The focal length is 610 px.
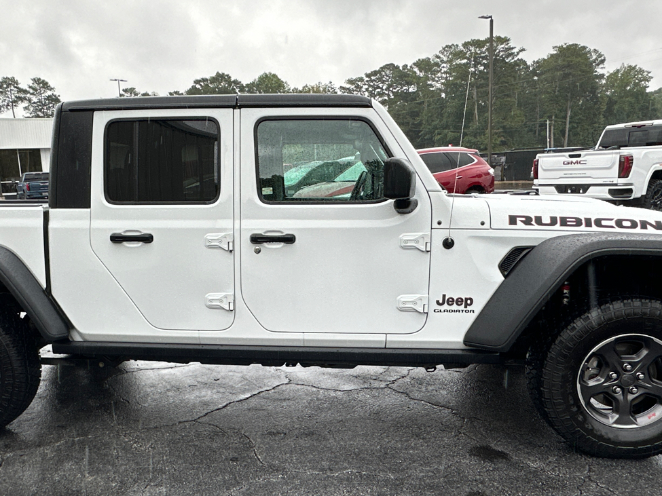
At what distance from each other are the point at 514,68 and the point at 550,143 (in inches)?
490

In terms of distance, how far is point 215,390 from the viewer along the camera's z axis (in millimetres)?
4381

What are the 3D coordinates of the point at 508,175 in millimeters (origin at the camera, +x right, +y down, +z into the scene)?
(9952, -4038, 36603)

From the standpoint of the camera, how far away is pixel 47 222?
326 centimetres

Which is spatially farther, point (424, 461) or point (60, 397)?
point (60, 397)

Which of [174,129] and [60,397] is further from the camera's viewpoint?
[60,397]

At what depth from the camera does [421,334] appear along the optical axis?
3308mm

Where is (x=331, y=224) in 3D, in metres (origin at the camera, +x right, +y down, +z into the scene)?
(0.00, -0.12, 3.24)

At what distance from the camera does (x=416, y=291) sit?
10.8 ft

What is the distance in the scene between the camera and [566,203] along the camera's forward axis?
368 cm

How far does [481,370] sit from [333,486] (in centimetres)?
225

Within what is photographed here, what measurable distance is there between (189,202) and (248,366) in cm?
209

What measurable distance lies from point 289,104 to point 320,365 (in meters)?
1.41

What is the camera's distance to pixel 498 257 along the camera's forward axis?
3286 mm

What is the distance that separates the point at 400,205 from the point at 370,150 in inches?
14.0

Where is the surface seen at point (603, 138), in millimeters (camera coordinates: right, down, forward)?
(5952, -2384, 14560)

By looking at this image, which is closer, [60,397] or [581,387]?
[581,387]

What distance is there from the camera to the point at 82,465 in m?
3.13

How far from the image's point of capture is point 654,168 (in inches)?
526

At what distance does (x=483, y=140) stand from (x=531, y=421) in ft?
224

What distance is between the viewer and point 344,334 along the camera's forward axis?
329 cm
